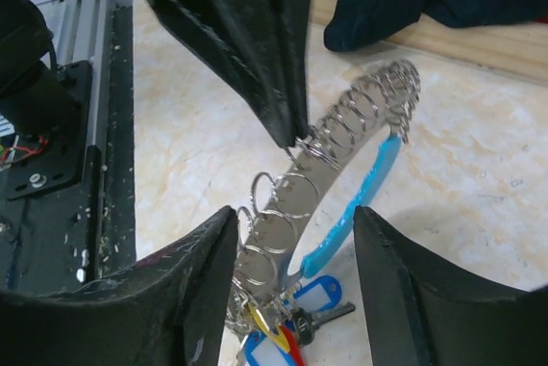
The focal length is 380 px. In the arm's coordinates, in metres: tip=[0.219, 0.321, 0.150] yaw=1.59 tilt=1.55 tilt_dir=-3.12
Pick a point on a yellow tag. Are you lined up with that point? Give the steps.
Yellow tag: pixel (279, 338)
Spot straight below the gripper: (324, 318)
Error right in the image ~ -0.023 m
Error up in the image ~ -0.022 m
Image right, in the arm's axes = (cos(yaw), sin(yaw)) = (cos(1.59), sin(1.59)) = (-0.019, 1.000)
Image up, in the arm's axes = (-sin(yaw), cos(yaw)) = (-1.000, -0.019)
Move = error right * image right + error up * image up = -0.023 * (-0.019, 1.000) + (-0.022) * (-1.000, -0.019) = (0.022, -0.023) m
Goal = tip + move = (0.219, 0.321) + (0.022, -0.023) = (0.241, 0.298) m
Length of the move = sqrt(0.022**2 + (-0.023)**2) = 0.032 m
Lined up (within 0.02 m)? 0.032 >= 0.02, so no
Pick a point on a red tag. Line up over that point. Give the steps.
Red tag: pixel (295, 352)
Spot straight below the gripper: (324, 318)
Error right in the image ~ -0.017 m
Error up in the image ~ -0.024 m
Image right, in the arm's axes = (cos(yaw), sin(yaw)) = (cos(1.59), sin(1.59)) = (-0.019, 1.000)
Image up, in the arm's axes = (-sin(yaw), cos(yaw)) = (-1.000, -0.019)
Move = error right * image right + error up * image up = -0.017 * (-0.019, 1.000) + (-0.024) * (-1.000, -0.019) = (0.024, -0.017) m
Goal = tip + move = (0.219, 0.321) + (0.024, -0.017) = (0.243, 0.304) m
Length of the move = sqrt(0.024**2 + (-0.017)**2) = 0.029 m
Already lined up (within 0.02 m)? 0.029 >= 0.02, so no
